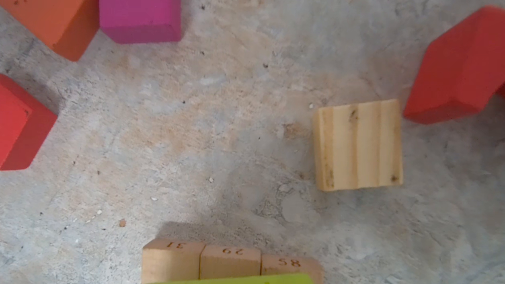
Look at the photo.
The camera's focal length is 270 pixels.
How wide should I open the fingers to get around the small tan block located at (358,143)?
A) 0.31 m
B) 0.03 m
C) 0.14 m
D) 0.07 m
B)
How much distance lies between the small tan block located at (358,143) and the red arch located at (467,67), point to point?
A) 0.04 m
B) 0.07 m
A)
